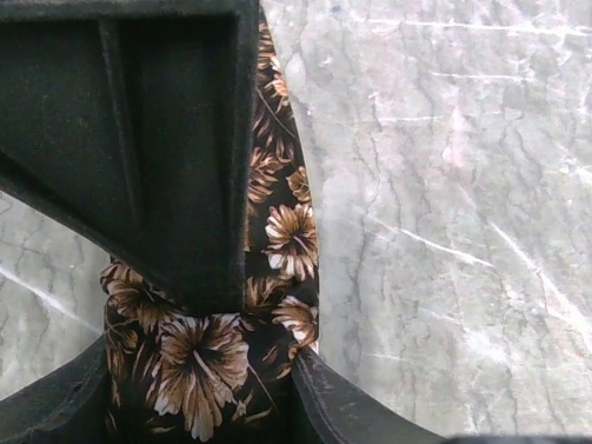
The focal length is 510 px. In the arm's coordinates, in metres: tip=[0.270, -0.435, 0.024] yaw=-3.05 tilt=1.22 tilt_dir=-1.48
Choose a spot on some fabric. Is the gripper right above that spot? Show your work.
Fabric: pixel (197, 419)
Spot straight below the gripper: (210, 334)
Gap right in the image ≈ -0.001 m
Gap up in the image ≈ -0.026 m
Image right, in the arm's axes = (cos(yaw), sin(yaw)) = (cos(-3.05), sin(-3.05)) = (-0.996, -0.091)
Image up, in the arm's axes = (-sin(yaw), cos(yaw)) = (0.091, -0.996)
Move = gap right × image right + gap up × image up = -0.001 × (-0.996, -0.091) + (-0.026) × (0.091, -0.996) = (-0.001, 0.026) m
Goal = tip + move = (0.270, -0.435) + (-0.001, 0.026) = (0.269, -0.409) m
Distance to move = √((-0.001)² + 0.026²) = 0.026 m
Lined up (within 0.02 m)? 0.026 ≥ 0.02, so no
